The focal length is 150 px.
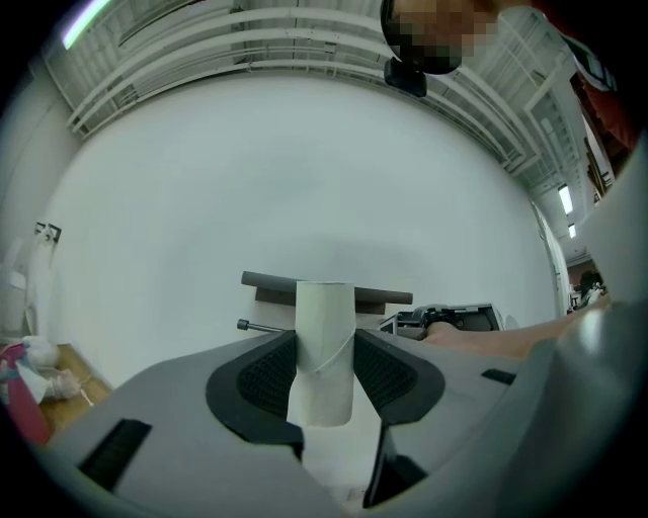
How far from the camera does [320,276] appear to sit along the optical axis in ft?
1.054

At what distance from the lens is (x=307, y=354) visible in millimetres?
99

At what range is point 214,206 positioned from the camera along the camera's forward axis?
332 mm

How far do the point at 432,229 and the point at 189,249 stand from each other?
67.0cm

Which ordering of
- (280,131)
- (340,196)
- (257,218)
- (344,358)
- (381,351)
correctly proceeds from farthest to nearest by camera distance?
(280,131) → (340,196) → (257,218) → (344,358) → (381,351)

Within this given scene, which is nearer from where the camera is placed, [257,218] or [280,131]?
[257,218]

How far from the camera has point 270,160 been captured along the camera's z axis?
398 mm

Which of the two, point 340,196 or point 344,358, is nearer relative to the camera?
point 344,358

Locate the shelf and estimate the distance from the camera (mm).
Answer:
(274, 282), 204 mm

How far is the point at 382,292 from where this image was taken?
0.740 ft

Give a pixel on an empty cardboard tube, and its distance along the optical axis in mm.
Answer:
(324, 325), 99 mm

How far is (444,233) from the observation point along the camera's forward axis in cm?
41.9

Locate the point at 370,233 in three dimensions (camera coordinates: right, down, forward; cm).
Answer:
(11.5, -6.0, 37.0)

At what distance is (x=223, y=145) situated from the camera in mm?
400

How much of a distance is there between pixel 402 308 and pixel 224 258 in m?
0.419

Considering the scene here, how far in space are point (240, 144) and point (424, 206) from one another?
2.128 feet

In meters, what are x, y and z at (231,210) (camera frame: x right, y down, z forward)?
(-0.227, -0.114, 0.335)

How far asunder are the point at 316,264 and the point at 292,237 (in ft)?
0.272

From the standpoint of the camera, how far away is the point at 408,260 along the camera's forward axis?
1.198 ft
